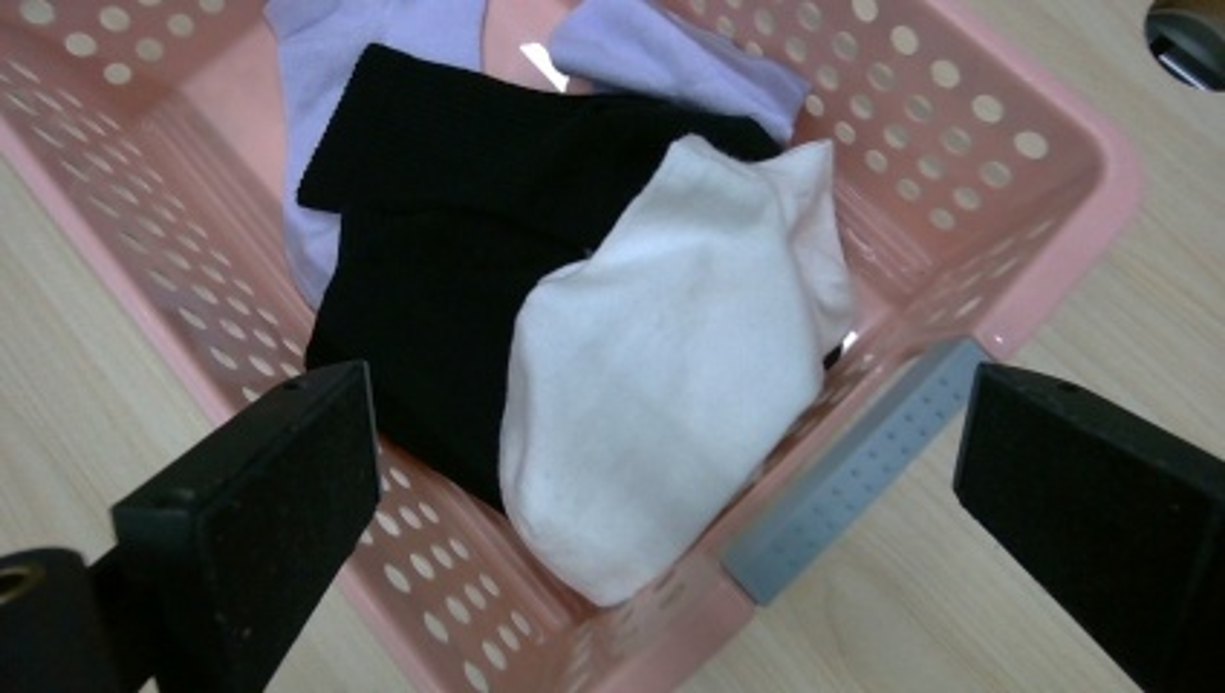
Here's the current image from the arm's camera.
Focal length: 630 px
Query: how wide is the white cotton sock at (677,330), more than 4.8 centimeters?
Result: yes
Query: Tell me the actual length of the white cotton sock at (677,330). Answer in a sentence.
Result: The longest visible dimension of the white cotton sock at (677,330) is 15.0 centimeters.
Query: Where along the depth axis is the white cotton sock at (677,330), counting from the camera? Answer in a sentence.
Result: The distance from the camera to the white cotton sock at (677,330) is 17.6 centimeters.
